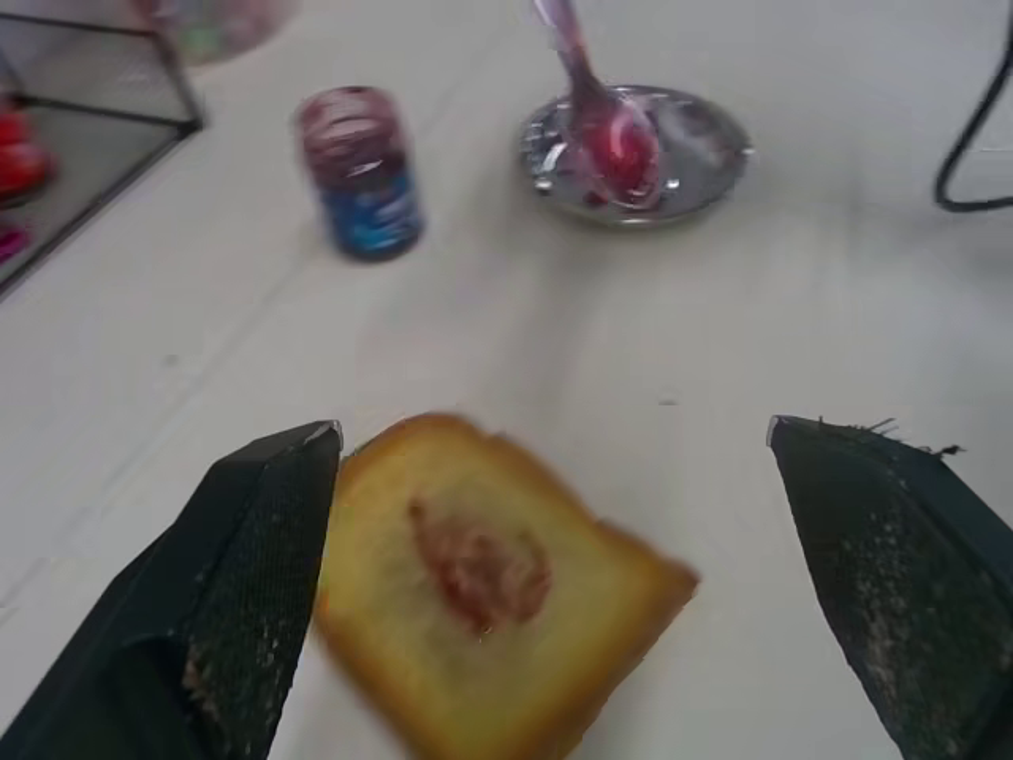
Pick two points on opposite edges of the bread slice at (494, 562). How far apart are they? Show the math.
Real size: about 10.3 cm
Endpoints: (384, 714), (555, 478)
Size in pixels = sqrt((555 - 384)^2 + (714 - 478)^2) = 291 px
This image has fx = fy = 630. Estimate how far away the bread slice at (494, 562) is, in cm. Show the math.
Distance = focal length * real size / size in pixels = 630 * 10.3 / 291 = 22.3 cm
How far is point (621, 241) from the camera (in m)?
0.358
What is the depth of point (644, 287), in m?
0.335
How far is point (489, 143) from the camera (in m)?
0.424
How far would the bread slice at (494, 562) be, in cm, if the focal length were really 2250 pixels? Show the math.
Distance = focal length * real size / size in pixels = 2250 * 10.3 / 291 = 79.6 cm
